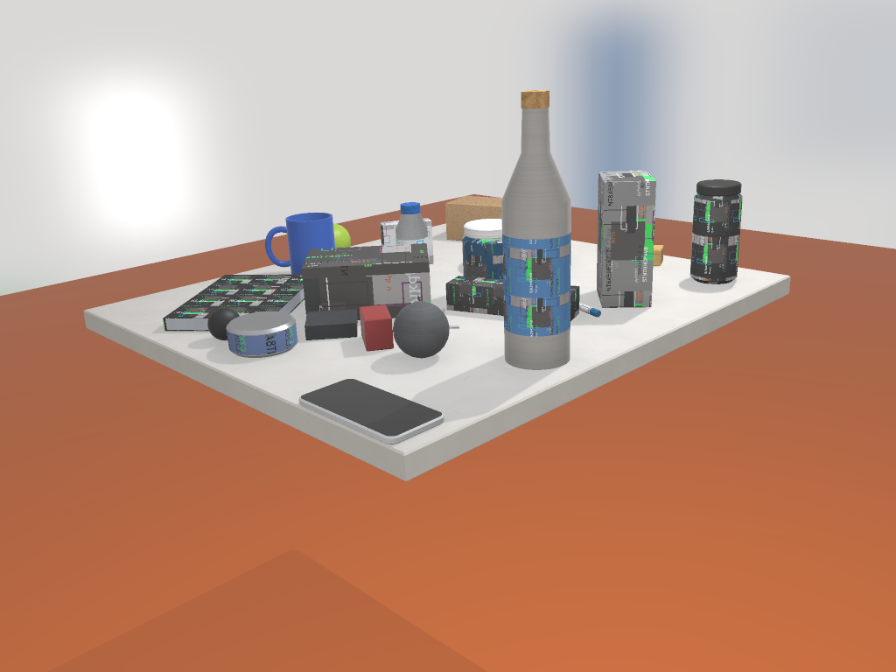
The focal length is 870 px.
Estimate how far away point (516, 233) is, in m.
0.935
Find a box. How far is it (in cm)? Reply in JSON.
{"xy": [331, 324], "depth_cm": 110.3}
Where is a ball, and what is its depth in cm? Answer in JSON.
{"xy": [220, 322], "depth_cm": 109.5}
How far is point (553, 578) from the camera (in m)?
2.182
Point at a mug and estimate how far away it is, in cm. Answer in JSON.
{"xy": [303, 238], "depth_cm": 135.9}
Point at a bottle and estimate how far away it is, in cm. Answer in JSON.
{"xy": [536, 248], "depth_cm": 93.2}
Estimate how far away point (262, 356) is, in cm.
105.1
